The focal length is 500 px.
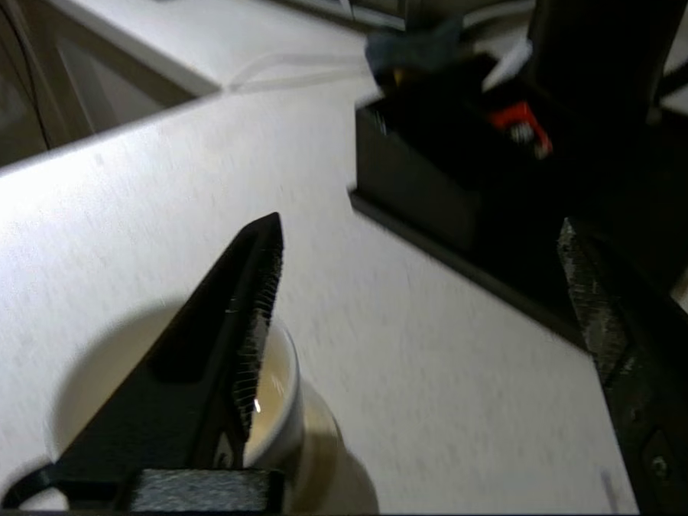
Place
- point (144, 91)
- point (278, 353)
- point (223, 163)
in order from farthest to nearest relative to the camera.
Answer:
point (144, 91), point (223, 163), point (278, 353)

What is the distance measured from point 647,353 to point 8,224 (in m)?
0.477

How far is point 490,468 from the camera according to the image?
256 millimetres

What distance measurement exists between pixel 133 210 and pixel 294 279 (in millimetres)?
167

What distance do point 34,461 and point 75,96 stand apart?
3.935ft

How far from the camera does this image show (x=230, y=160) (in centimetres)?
48.8

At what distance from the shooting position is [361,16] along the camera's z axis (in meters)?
0.658

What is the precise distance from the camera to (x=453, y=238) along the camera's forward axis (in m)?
0.343

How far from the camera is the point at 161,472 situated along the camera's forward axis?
2.58 inches

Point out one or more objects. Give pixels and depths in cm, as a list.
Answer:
- tall black kettle (602,44): 38.6 cm
- cup (280,412): 18.0 cm

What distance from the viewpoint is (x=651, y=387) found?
81 mm

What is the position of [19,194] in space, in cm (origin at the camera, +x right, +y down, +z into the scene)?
(-28.5, -5.6, 45.7)

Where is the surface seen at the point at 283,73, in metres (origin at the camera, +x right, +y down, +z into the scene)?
(-0.074, -0.235, 0.636)

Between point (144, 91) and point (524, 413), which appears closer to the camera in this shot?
point (524, 413)

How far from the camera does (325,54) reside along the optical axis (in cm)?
67.5

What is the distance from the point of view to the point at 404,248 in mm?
384

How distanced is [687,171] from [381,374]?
1.168 ft
